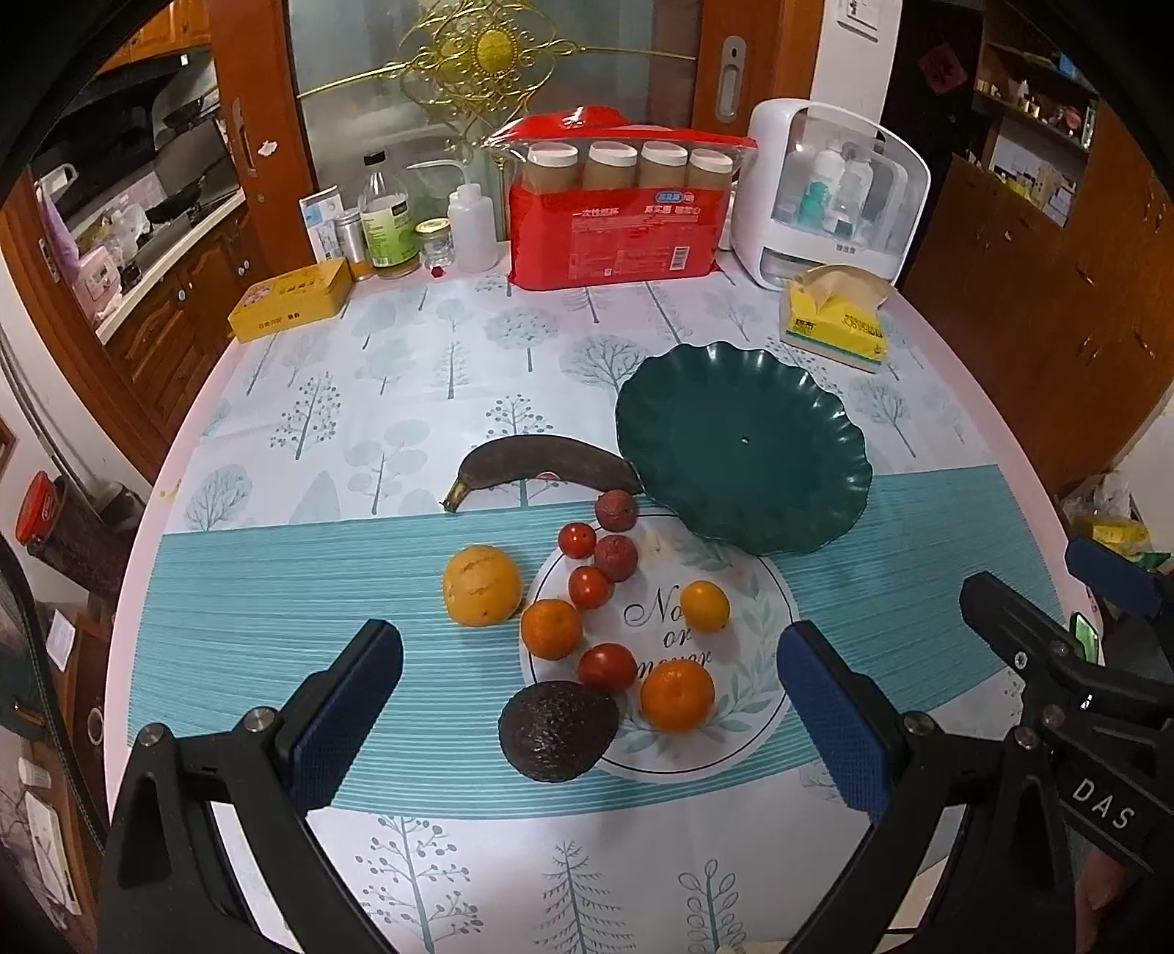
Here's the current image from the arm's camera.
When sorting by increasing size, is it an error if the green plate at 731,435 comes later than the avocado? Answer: No
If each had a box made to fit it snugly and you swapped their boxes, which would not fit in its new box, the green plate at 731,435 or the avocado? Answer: The green plate
